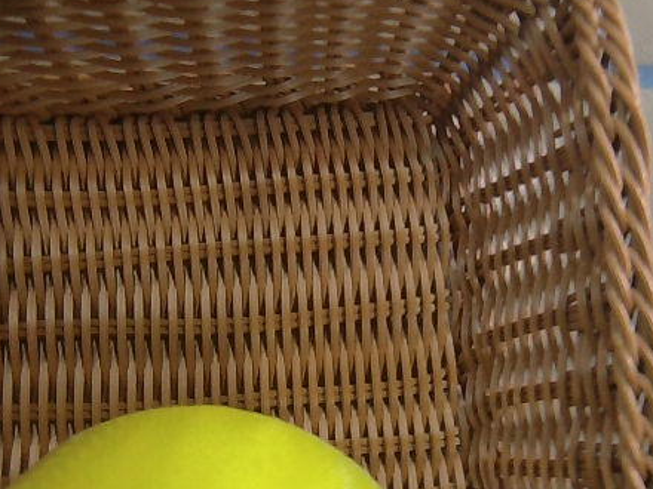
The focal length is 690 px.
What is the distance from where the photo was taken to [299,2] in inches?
8.04

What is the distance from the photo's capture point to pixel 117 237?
0.230m

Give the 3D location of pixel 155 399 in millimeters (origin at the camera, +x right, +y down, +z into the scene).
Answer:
(-56, 50, 224)

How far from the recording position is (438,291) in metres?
0.236

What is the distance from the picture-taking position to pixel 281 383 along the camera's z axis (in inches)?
8.92

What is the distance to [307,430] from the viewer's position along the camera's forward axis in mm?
227

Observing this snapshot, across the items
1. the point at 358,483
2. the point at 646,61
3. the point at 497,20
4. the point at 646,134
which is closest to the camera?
the point at 358,483

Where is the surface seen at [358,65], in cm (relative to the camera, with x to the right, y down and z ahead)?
(1.1, -5.8, 23.0)

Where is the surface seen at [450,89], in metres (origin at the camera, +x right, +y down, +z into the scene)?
(0.043, -0.053, 0.240)

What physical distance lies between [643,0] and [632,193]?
13.2cm

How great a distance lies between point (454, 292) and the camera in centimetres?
23.6

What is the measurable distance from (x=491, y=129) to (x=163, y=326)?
12.6 cm

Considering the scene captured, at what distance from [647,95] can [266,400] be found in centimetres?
19.0

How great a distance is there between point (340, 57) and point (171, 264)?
0.087m

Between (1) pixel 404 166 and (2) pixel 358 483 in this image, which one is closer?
(2) pixel 358 483

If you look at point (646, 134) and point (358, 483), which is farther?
point (646, 134)

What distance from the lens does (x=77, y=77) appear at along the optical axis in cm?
22.2

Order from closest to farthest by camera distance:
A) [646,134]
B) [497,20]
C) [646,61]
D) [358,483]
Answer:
1. [358,483]
2. [646,134]
3. [497,20]
4. [646,61]

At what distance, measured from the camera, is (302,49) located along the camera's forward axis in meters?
0.222

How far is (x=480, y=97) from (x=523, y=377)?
3.67 inches

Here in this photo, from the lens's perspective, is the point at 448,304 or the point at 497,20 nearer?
the point at 497,20

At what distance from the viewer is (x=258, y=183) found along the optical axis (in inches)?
9.28

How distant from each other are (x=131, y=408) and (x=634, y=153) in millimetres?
169
